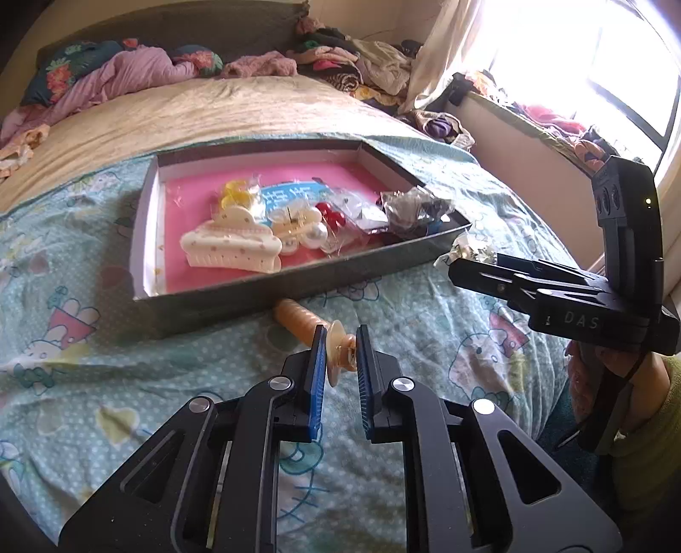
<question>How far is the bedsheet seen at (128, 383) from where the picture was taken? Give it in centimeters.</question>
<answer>about 10.9 cm</answer>
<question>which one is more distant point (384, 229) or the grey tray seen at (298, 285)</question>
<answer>point (384, 229)</answer>
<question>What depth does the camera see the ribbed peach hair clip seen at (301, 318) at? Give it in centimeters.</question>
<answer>about 14.8 cm</answer>
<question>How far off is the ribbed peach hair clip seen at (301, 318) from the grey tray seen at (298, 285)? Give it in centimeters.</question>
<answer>about 2.6 cm</answer>
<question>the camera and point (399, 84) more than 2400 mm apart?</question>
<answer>nope</answer>
